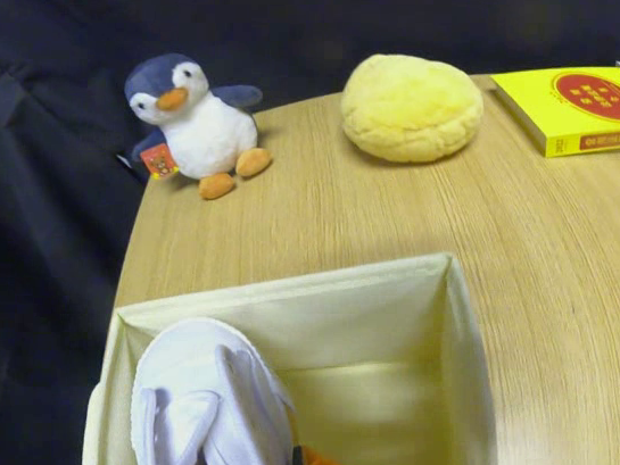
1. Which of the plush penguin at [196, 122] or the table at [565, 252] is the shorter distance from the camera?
the table
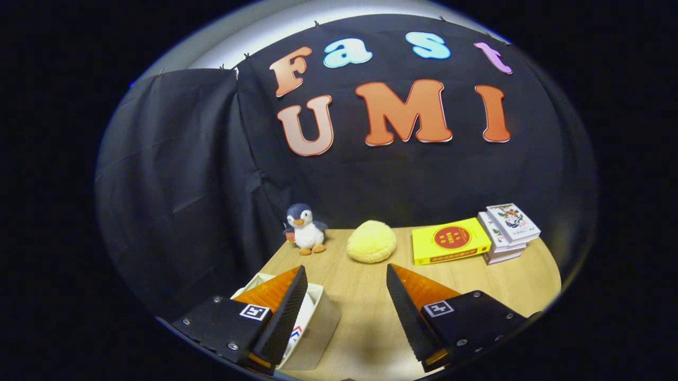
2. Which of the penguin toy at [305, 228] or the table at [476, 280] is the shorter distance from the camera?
the table
